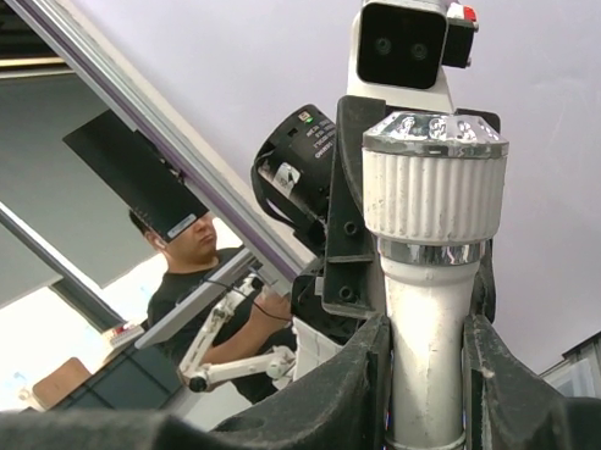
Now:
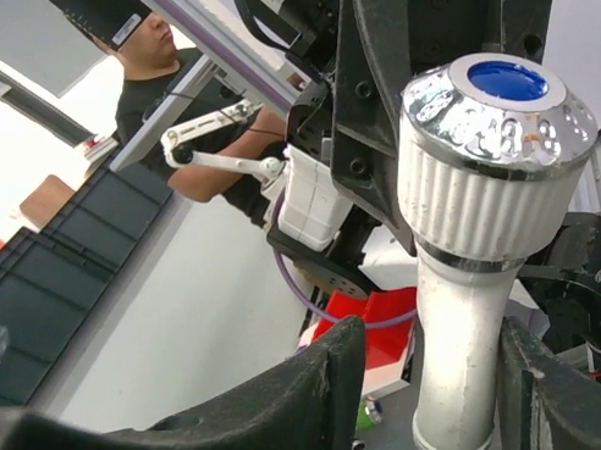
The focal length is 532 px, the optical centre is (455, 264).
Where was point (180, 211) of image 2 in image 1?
[187, 402]
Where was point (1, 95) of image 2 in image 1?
[52, 284]
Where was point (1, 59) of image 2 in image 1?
[63, 253]
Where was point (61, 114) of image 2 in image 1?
[100, 302]
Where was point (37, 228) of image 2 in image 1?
[42, 409]
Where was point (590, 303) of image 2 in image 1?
out of view
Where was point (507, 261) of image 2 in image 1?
moved
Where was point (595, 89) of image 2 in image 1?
[597, 291]
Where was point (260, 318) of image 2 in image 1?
out of view
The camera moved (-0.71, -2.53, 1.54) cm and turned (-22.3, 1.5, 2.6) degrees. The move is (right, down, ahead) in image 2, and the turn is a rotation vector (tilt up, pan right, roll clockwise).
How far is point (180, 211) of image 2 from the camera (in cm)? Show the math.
Same point in image 1: (187, 402)
Lens distortion: small
Without the rotation = (187, 402) rotated by (22.3, -1.5, -2.6) degrees = (179, 204)
Shift in y = 204 - 211 = -7 px, too small to triangulate
Depth by eye ≈ 242.5 cm
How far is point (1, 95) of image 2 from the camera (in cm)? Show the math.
Same point in image 1: (52, 284)
Lens distortion: too large to triangulate
Depth by eye ≈ 239.9 cm
